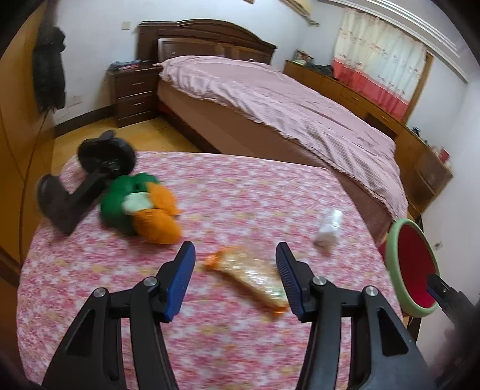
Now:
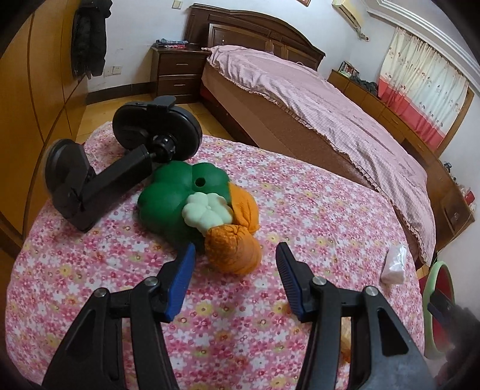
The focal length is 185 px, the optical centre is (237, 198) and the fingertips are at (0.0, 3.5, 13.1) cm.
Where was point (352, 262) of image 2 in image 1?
[276, 229]
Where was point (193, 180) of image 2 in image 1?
[132, 186]
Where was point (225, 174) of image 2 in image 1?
[154, 178]
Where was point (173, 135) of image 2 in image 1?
[117, 158]
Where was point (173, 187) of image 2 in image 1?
[119, 194]
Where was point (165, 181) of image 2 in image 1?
[114, 190]
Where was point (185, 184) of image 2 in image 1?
[127, 190]
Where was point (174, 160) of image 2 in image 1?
[122, 175]
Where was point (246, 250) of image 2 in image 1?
[160, 223]
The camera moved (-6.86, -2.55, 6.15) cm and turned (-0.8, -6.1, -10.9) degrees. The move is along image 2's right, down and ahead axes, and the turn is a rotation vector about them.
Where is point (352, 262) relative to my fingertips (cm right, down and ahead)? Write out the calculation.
Match in image 1: (276, 229)
Lens distortion: too large to triangulate
Estimated depth ≈ 18.2 cm
Right of the camera ≈ 13.9 cm
Down from the camera ≈ 7.7 cm
From the fingertips = (right, down, depth) - fingertips = (13.9, 7.7, 18.2) - (0.0, 3.5, 13.1) = (13.9, 4.2, 5.1) cm
Between the fingers? no
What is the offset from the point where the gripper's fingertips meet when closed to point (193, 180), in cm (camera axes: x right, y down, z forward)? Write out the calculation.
Match in image 1: (132, 186)
Lens distortion: too large to triangulate
Estimated depth ≈ 16.5 cm
Right of the camera ≈ -4.1 cm
Down from the camera ≈ -1.7 cm
From the fingertips = (right, down, depth) - fingertips = (-4.1, -1.7, 16.5) - (0.0, 3.5, 13.1) = (-4.1, -5.2, 3.4) cm
Between the fingers? no
